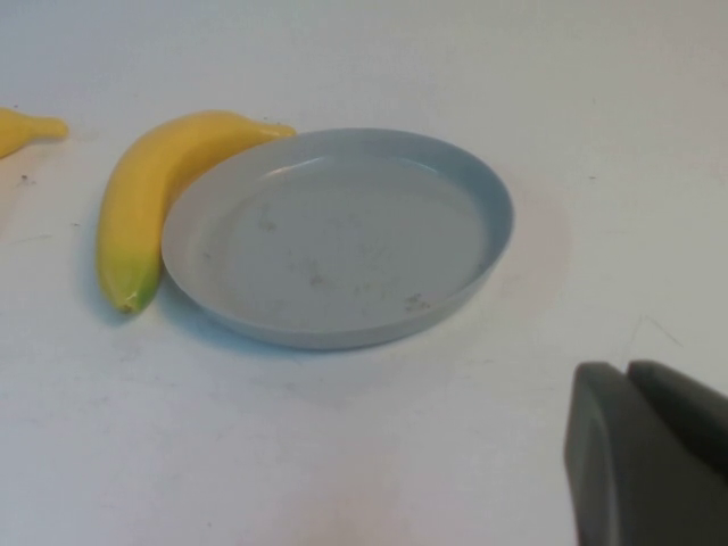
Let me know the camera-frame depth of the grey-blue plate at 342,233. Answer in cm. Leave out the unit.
37.4

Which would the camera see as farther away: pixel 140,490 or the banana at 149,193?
banana at 149,193

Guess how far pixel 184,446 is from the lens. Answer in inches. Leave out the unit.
10.8

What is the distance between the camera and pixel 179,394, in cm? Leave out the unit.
29.5

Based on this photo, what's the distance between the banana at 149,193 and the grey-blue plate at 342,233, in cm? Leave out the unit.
10.6

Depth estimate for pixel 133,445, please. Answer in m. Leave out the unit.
0.276

